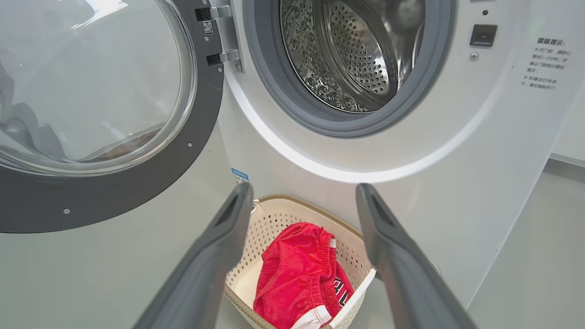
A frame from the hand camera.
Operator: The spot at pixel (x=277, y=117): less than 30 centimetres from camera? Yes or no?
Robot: no
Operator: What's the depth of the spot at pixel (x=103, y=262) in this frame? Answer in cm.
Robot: 61.0 centimetres
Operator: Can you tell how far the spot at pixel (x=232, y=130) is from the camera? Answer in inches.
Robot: 22.6 inches
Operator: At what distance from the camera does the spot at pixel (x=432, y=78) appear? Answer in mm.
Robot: 312 millimetres
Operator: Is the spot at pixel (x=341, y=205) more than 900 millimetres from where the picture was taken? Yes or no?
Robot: no
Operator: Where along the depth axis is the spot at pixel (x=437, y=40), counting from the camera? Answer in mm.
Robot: 292 millimetres
